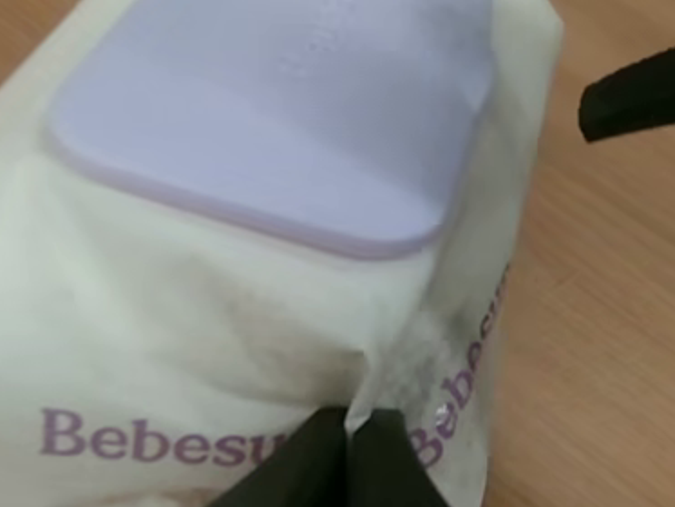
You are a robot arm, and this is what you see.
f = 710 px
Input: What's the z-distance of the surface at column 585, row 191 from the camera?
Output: 0.262m
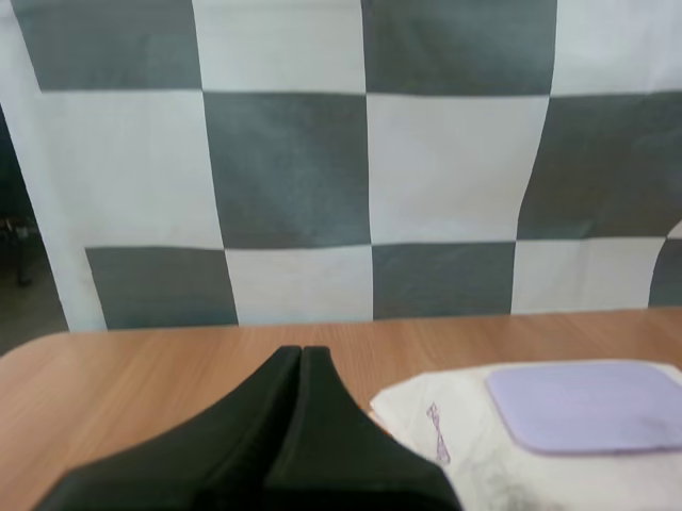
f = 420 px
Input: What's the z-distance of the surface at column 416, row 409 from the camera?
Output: 0.265m
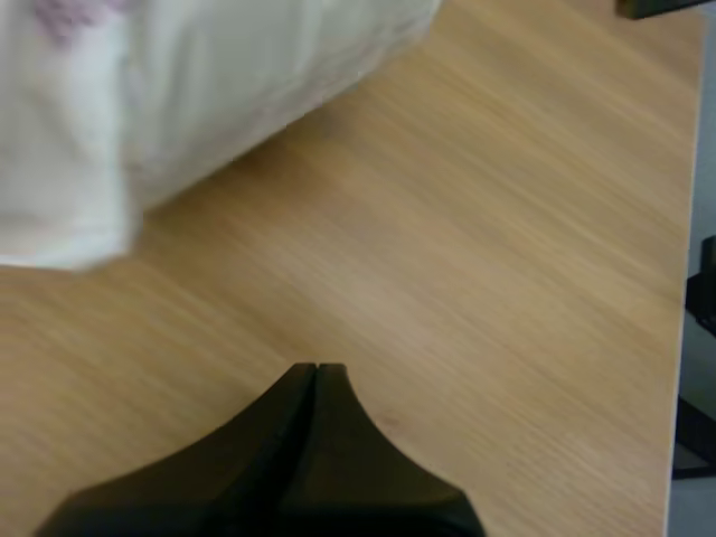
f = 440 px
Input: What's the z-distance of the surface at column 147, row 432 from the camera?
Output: 0.136m
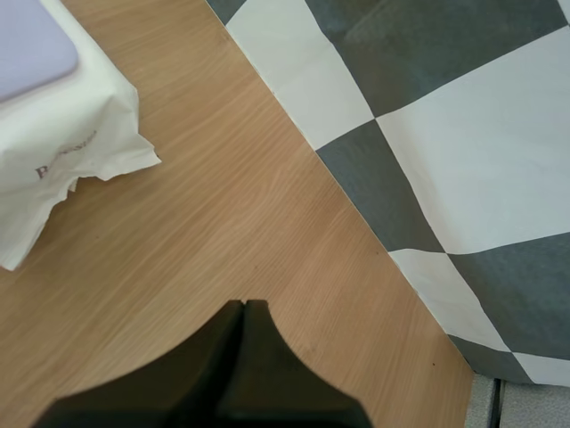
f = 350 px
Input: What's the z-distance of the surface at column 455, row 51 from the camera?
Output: 0.232m
